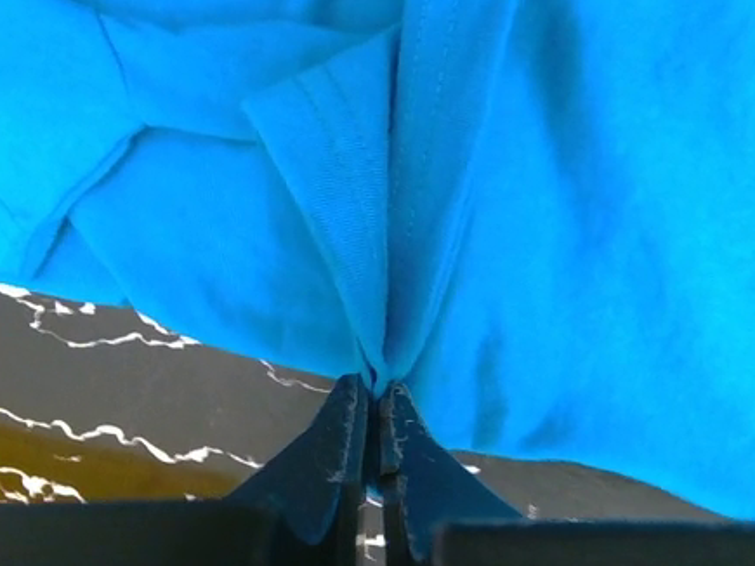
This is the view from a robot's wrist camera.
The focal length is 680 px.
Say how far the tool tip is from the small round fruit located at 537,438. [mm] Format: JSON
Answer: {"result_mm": null}
